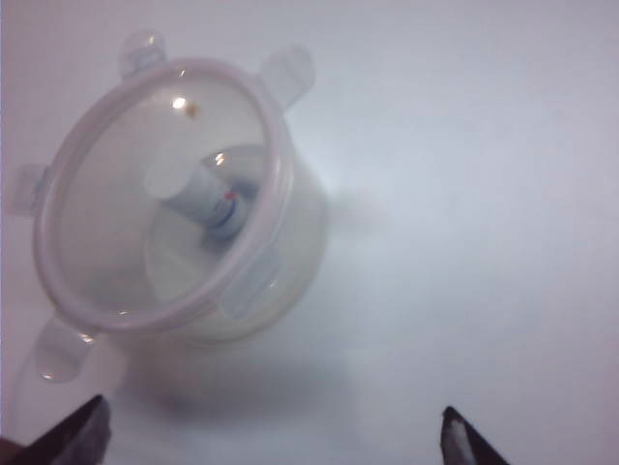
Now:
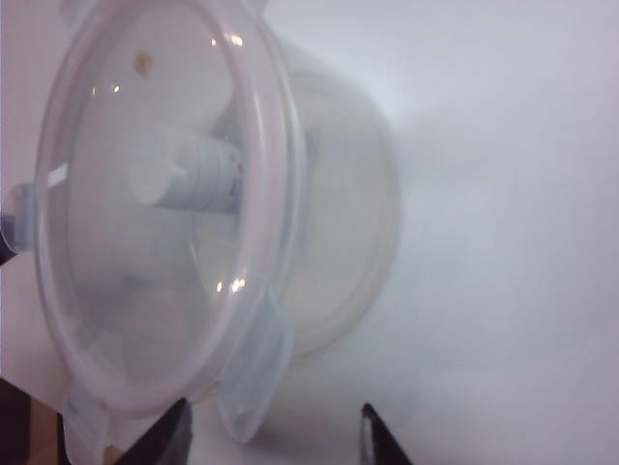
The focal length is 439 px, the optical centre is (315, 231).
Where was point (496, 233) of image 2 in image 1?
[380, 264]
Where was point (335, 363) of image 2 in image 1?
[256, 346]
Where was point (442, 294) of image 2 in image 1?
[343, 299]
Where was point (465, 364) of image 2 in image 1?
[350, 344]
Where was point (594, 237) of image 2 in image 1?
[431, 271]
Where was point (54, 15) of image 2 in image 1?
[39, 45]
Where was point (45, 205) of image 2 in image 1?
[55, 185]
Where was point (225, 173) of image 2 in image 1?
[214, 194]
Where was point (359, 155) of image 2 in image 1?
[302, 206]
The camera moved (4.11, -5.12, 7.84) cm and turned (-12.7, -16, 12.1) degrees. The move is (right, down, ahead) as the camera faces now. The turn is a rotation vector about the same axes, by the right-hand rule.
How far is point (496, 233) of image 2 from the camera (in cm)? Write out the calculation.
Match in image 1: (380, 264)
Lens distortion: small
With the camera's turn undone = (380, 264) rotated by (12.7, 16, -12.1) degrees = (511, 135)
Parallax in y = 135 - 233 = -98 px
Pixels from centre = 135 - 231 = -96 px
Depth = (focal length * move down - pixels from centre * move ahead) / parallax = (439 * (-5.12) - (-96) * 7.84) / (-98) = (-2247.68 - (-752.64)) / (-98) = -1495.04 / (-98) = 15.3 cm
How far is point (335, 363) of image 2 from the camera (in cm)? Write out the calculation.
Match in image 1: (256, 346)
Lens distortion: small
With the camera's turn undone = (256, 346) rotated by (12.7, 16, -12.1) degrees = (394, 243)
Parallax in y = 243 - 363 = -120 px
Pixels from centre = 243 - 231 = 12 px
Depth = (focal length * move down - pixels from centre * move ahead) / parallax = (439 * (-5.12) - 12 * 7.84) / (-120) = (-2247.68 - 94.08) / (-120) = -2341.76 / (-120) = 19.5 cm
